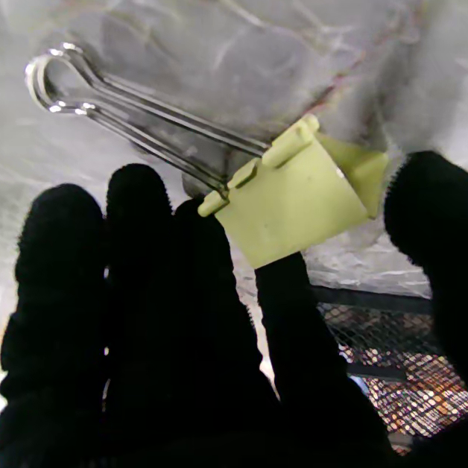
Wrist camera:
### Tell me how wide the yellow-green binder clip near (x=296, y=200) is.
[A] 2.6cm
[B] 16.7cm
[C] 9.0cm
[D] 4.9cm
A

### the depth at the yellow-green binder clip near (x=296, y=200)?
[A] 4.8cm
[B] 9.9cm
B

